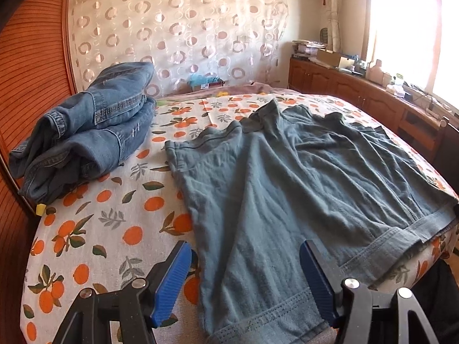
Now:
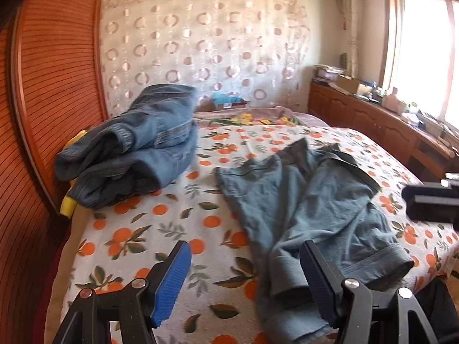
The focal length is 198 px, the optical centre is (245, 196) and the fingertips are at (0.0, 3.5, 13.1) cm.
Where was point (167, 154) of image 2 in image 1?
[109, 133]
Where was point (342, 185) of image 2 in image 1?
[319, 153]
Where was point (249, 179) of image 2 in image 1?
[202, 151]
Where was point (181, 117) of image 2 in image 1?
[125, 92]
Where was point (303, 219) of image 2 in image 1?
[265, 194]
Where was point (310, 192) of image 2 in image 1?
[277, 161]
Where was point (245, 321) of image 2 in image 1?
[184, 332]
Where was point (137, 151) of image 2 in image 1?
[76, 135]
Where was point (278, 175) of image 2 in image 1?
[238, 143]
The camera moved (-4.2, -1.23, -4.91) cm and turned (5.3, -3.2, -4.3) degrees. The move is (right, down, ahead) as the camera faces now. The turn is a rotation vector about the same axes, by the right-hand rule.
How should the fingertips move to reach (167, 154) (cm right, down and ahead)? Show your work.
Match in image 1: (109, 133)
Lens distortion: too large to triangulate
Depth ≈ 25.5 cm
Right of the camera ≈ -10.8 cm
Down from the camera ≈ -5.7 cm
From the fingertips = (right, down, depth) - fingertips = (-10.8, -5.7, 25.5) - (0.0, 3.5, 13.1) = (-10.8, -9.2, 12.4) cm
Would closing now pinch that exact spot? no
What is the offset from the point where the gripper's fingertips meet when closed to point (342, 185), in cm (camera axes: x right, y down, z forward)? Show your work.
Match in image 1: (319, 153)
Lens distortion: too large to triangulate
Depth ≈ 28.7 cm
Right of the camera ≈ 15.5 cm
Down from the camera ≈ -1.8 cm
From the fingertips = (right, down, depth) - fingertips = (15.5, -1.8, 28.7) - (0.0, 3.5, 13.1) = (15.5, -5.3, 15.6) cm
Would closing now pinch that exact spot? no
